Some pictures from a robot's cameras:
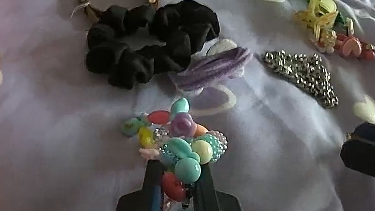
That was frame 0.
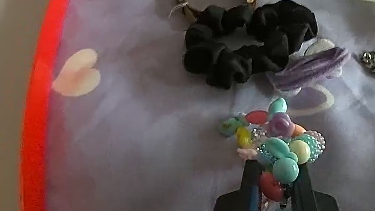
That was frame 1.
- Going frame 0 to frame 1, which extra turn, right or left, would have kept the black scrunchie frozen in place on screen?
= right
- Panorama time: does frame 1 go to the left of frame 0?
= yes
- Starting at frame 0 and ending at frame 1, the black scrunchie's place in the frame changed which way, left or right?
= right
